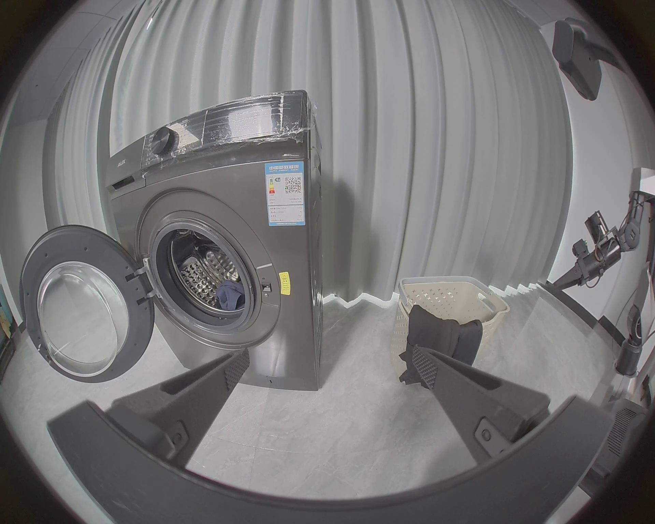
[request] Depth of the blue cloth at (231, 295) from the viewer? Report lengths in m. Answer in a sentence.
[reply] The image puts the blue cloth at (231, 295) at a depth of 0.515 m.
[request] i need the depth for the machine at (226, 232)
Report lengths in m. Answer in a sentence.
[reply] The machine at (226, 232) is at a depth of 0.326 m.
[request] What's the distance from my viewpoint to the spot at (230, 160)? Report lengths in m. Answer in a sentence.
[reply] The spot at (230, 160) sits 0.258 m from the camera.
[request] What distance separates the spot at (199, 174) from the camera? Report lengths in m. Answer in a sentence.
[reply] Looking through the camera, the spot at (199, 174) is about 0.266 m away.
